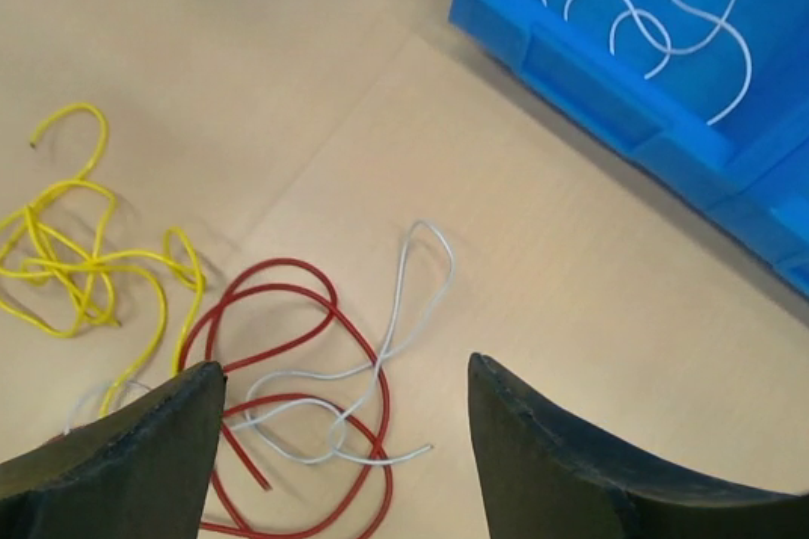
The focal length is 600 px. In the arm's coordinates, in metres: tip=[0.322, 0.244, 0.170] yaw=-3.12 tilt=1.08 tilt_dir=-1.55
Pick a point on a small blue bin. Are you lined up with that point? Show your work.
Small blue bin: pixel (762, 172)
Going straight down, the gripper lands at: (358, 395)
Error right in the picture ≈ 0.164 m
Error up in the picture ≈ 0.081 m
Picture right, in the arm's axes = (cos(yaw), sin(yaw)) = (cos(-3.12), sin(-3.12)) = (-1.000, -0.022)
Picture up, in the arm's axes = (-sin(yaw), cos(yaw)) = (0.022, -1.000)
Move = error right · picture right + error up · picture up = 0.164 · (-1.000, -0.022) + 0.081 · (0.022, -1.000) = (-0.162, -0.085) m
Goal = tip + move = (0.322, 0.244) + (-0.162, -0.085) = (0.160, 0.159) m
Length of the move = √((-0.162)² + (-0.085)²) = 0.183 m
Lined up (within 0.02 m)? 0.183 ≥ 0.02, so no
